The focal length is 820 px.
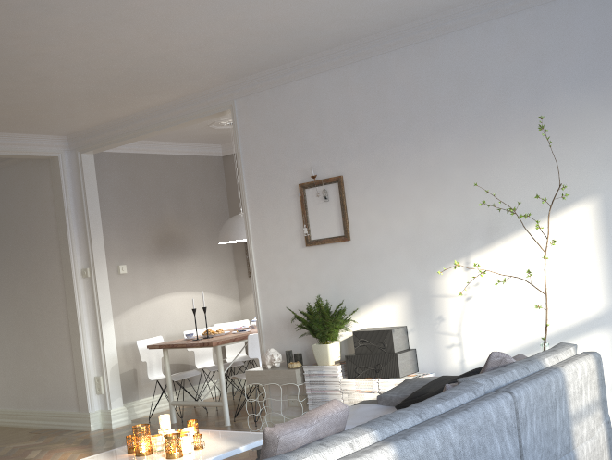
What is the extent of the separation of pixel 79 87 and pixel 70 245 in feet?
7.17

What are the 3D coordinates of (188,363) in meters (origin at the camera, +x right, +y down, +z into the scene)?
(-1.26, 1.42, 8.66)

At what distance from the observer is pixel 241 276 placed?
939 cm

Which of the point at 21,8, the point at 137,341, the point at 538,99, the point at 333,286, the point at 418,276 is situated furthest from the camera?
the point at 137,341

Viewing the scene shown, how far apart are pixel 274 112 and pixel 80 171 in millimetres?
2417

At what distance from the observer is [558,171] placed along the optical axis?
4624 millimetres

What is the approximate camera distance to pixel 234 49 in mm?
5476

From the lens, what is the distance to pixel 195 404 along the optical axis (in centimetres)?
729

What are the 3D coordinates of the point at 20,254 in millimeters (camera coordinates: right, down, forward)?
(-2890, 242, 8173)

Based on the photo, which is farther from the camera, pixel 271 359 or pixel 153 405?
pixel 153 405

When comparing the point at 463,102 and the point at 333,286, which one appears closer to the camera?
the point at 463,102

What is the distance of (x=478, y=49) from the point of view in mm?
5231

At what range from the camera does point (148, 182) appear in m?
8.54

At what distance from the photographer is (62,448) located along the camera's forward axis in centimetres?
686

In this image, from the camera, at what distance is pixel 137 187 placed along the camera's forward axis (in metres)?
8.41

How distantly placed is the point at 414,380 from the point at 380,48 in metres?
2.26

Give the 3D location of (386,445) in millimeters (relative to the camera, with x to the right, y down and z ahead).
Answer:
(266, 710, 2692)

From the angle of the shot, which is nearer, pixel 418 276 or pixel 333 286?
pixel 418 276

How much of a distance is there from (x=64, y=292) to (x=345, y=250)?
323 cm

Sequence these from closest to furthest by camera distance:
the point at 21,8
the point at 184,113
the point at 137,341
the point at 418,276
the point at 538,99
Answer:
the point at 21,8 → the point at 538,99 → the point at 418,276 → the point at 184,113 → the point at 137,341

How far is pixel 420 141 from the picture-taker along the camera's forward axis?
18.1ft

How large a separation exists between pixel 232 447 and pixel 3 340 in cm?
545

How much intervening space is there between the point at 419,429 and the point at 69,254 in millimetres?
5481
